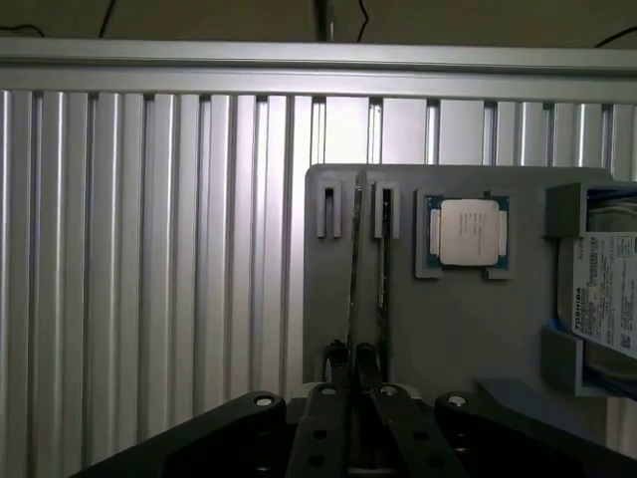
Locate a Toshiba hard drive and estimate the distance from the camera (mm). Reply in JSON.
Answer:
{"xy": [607, 289], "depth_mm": 206}

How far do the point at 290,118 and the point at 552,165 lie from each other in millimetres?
184

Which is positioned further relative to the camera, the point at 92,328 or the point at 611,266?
the point at 92,328

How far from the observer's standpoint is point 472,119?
26.8cm

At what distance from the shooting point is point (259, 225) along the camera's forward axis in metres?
0.27

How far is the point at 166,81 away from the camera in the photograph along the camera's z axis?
0.27m

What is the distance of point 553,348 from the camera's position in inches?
9.69

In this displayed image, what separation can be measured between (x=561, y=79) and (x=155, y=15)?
3.784ft

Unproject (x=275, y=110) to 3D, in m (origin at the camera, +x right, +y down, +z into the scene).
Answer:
(-0.030, -0.093, 0.272)

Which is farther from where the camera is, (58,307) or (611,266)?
(58,307)

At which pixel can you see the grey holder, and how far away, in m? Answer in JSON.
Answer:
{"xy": [458, 329], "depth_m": 0.261}

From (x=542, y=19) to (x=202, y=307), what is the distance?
1.22 m

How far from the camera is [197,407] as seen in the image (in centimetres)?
27.4

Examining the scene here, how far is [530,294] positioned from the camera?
260mm

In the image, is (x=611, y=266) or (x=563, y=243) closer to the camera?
(x=611, y=266)

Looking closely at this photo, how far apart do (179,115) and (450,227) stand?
20.0cm

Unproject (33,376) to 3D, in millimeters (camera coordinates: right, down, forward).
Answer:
(-203, 95, 276)

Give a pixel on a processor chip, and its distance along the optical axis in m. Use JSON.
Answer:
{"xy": [468, 234], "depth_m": 0.248}

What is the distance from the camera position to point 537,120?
10.51 inches

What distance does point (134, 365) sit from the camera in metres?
0.27

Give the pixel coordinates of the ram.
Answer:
(354, 269)
